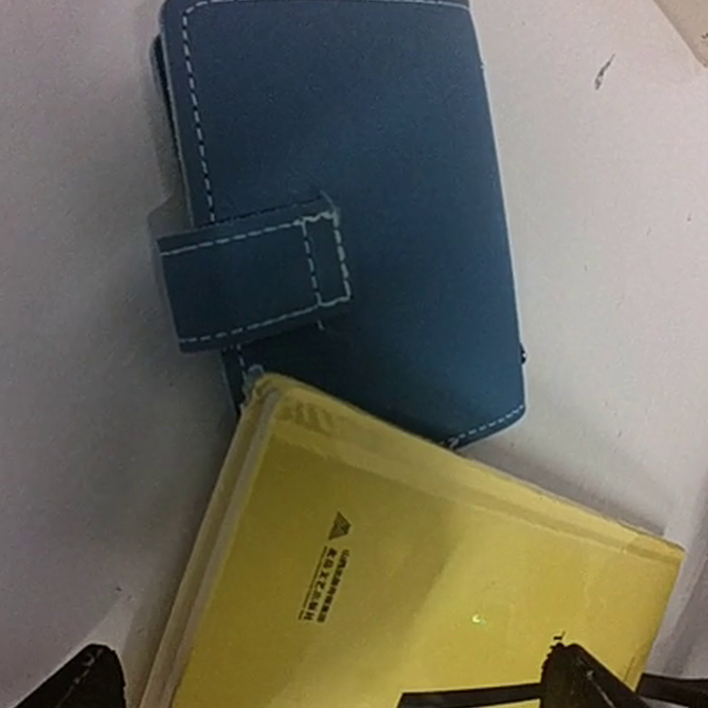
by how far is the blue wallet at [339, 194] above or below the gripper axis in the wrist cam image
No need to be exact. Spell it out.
Up: seven centimetres.
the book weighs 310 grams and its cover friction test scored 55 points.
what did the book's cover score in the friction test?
55 points
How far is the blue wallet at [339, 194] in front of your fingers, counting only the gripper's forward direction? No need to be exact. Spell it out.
Five centimetres.
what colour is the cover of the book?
the book's cover is yellow.
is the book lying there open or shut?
the book is shut.
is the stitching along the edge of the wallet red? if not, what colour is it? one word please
white
